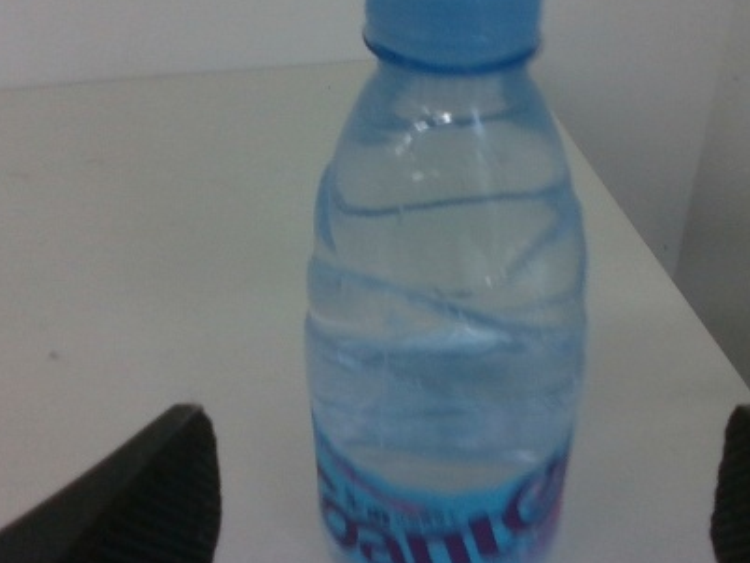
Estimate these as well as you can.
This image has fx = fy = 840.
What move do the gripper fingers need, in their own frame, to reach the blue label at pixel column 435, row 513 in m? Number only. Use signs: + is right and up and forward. -0.005, -0.051, +0.053
